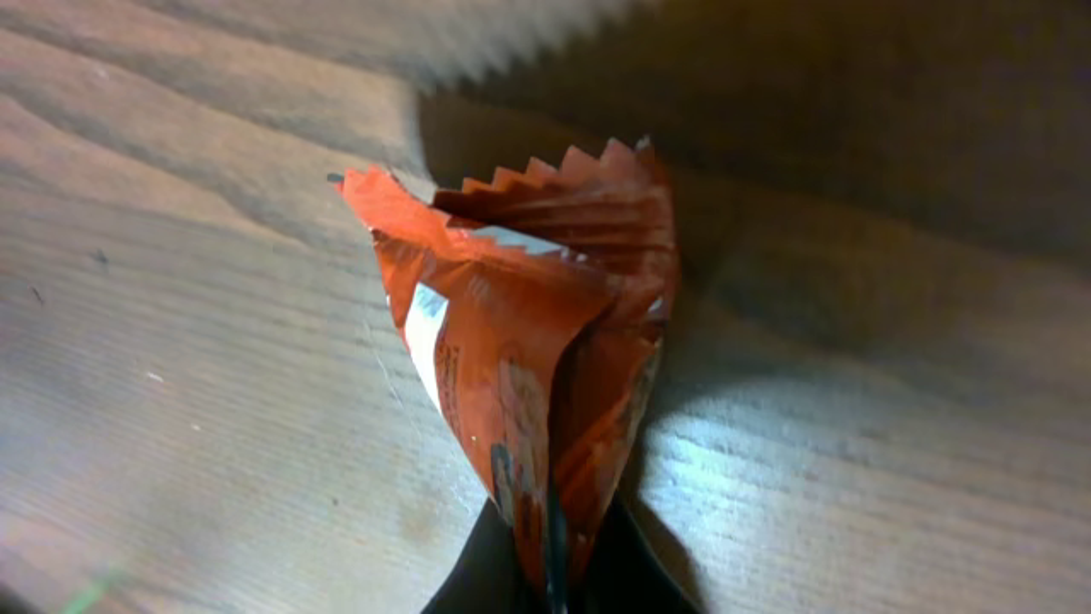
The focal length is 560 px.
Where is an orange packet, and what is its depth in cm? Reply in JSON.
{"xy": [529, 266], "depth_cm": 7.6}
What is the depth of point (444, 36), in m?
0.08
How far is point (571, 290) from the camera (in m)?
0.07
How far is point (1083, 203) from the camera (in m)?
0.06
